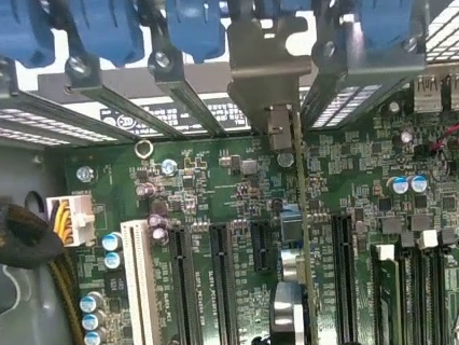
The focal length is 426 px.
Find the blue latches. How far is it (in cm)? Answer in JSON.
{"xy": [197, 17], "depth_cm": 9.0}
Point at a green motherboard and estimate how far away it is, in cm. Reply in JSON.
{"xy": [450, 166], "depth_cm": 21.7}
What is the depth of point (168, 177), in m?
0.212
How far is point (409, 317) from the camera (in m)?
0.222
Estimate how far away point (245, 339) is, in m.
0.220
